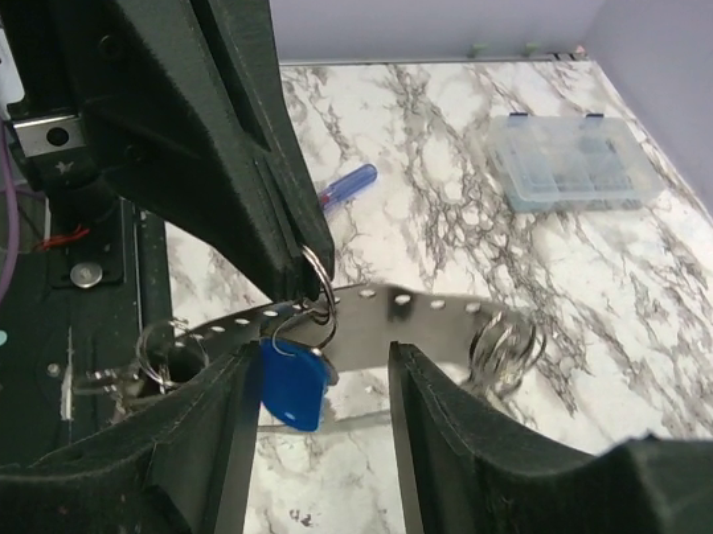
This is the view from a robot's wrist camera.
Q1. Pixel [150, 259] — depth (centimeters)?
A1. 54.4

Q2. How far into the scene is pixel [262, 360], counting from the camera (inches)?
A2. 5.6

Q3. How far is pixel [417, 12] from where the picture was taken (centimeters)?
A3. 79.5

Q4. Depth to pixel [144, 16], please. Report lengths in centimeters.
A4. 11.1

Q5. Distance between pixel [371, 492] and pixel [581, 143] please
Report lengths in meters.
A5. 0.529

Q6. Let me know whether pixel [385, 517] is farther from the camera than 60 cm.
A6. No.

